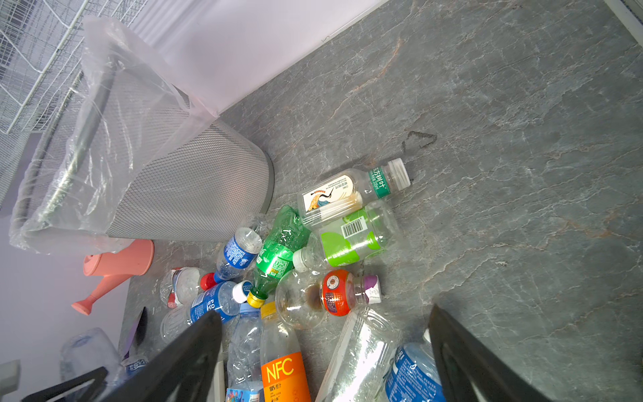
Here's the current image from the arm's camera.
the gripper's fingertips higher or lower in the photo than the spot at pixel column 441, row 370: higher
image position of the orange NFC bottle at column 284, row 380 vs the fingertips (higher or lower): lower
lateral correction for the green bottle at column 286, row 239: left
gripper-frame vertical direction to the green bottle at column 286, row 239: down
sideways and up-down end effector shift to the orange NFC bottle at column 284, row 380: left: 5 centimeters / down: 25 centimeters
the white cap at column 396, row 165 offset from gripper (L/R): right: 10 centimeters
